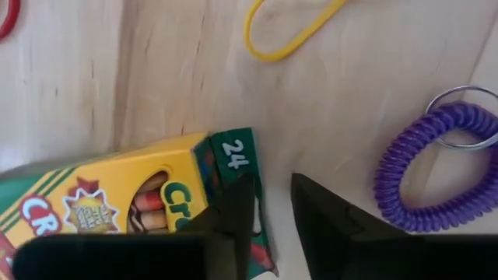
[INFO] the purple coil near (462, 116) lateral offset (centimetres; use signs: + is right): 7.0
